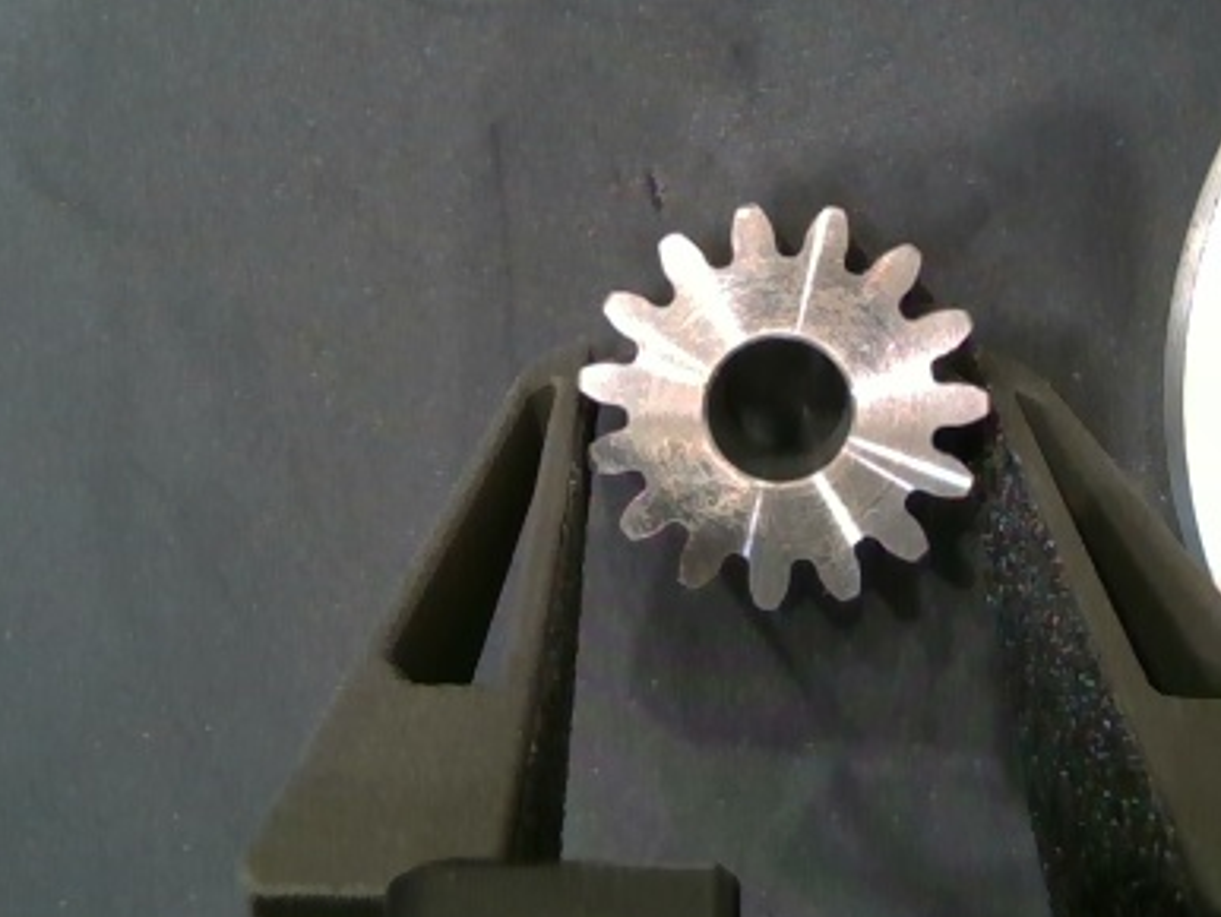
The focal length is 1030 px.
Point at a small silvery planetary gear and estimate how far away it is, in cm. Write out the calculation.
Position in the image: (786, 400)
Edge pixels: (751, 206), (811, 562)
Size in the image = √((811 − 751)² + (562 − 206)²) = 361 px
True size ≈ 4.0 cm
Distance = focal length × true size ÷ size in the image = 1030 × 4.0 ÷ 361 = 11.4 cm
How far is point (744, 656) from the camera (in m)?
0.135
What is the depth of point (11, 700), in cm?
14.9
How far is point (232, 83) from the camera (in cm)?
13.2
